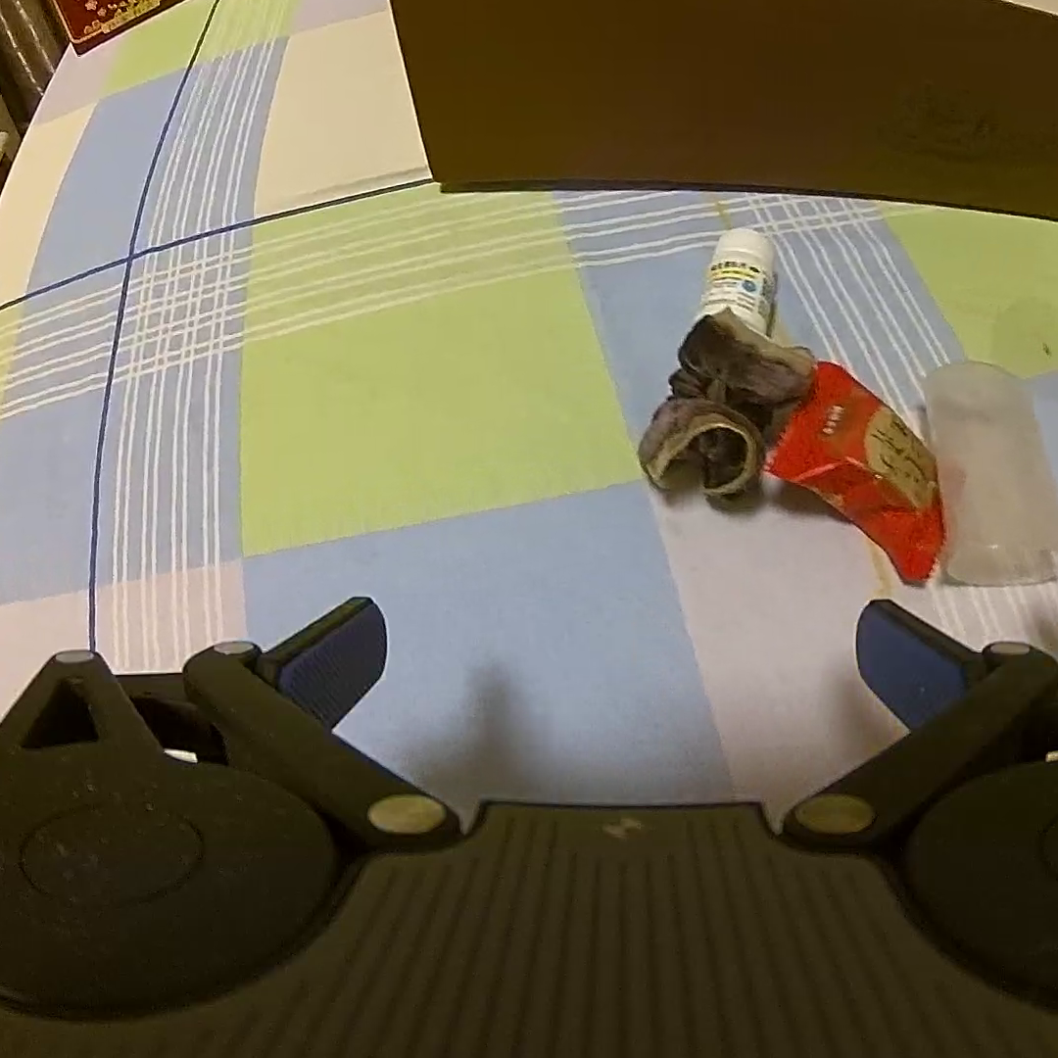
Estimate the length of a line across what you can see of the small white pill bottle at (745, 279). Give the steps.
Real span ~ 2.8 cm
Edges: (706, 271), (777, 286)
Apparent span = sqrt((777 - 706)**2 + (286 - 271)**2) = 73 px
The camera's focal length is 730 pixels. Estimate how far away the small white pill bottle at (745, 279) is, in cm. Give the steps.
Distance = focal length * real span / apparent span = 730 * 2.8 / 73 = 28.0 cm
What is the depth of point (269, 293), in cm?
29.5
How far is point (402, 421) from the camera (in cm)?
26.6
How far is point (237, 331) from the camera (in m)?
0.285
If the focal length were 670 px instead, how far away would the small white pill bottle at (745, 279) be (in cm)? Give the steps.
Distance = focal length * real span / apparent span = 670 * 2.8 / 73 = 25.7 cm
